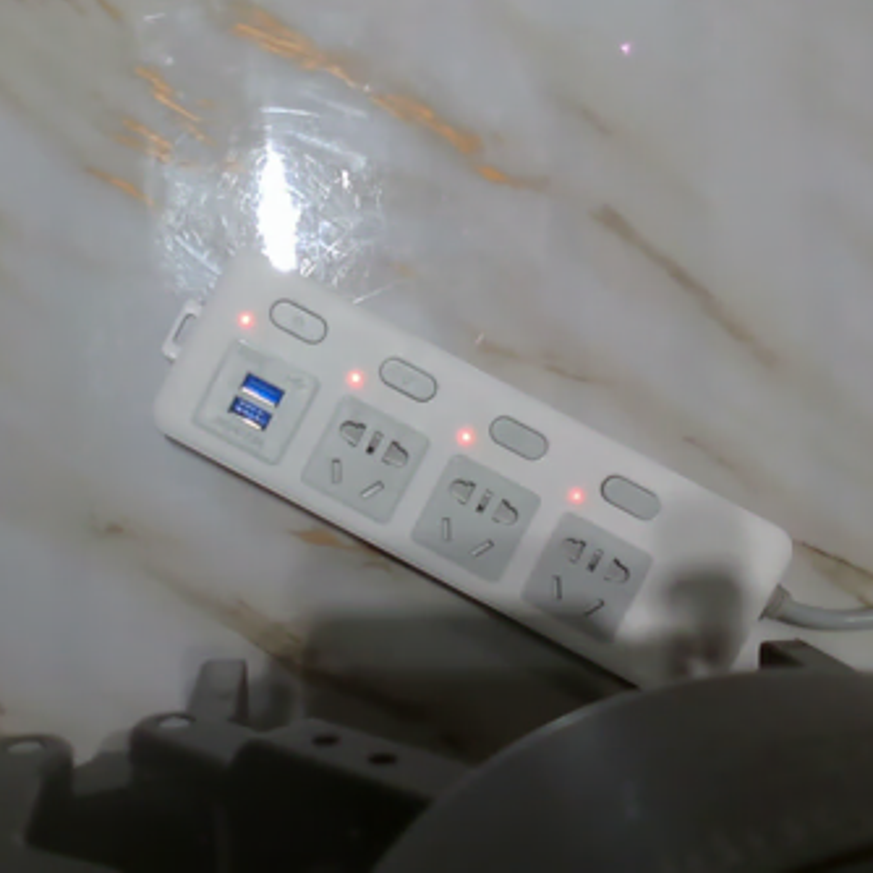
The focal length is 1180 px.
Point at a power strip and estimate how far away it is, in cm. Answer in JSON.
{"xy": [312, 398], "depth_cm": 39.8}
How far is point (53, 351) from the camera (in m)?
0.428
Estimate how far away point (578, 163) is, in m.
0.427
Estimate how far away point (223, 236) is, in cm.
42.8
